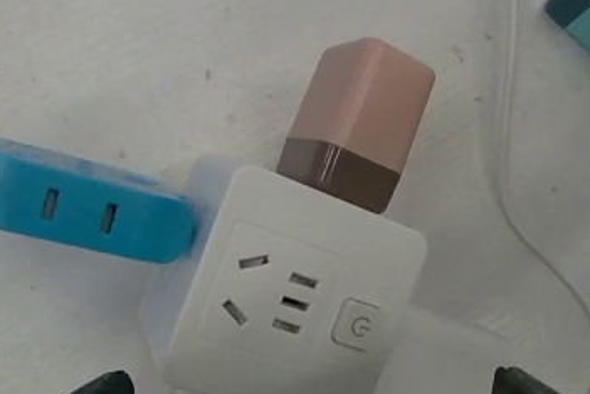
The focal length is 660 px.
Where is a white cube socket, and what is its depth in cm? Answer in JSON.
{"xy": [278, 317], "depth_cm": 16.9}
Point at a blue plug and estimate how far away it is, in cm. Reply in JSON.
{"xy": [9, 186], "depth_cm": 14.1}
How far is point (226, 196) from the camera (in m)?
0.158
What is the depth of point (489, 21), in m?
0.272
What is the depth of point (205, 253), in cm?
15.9
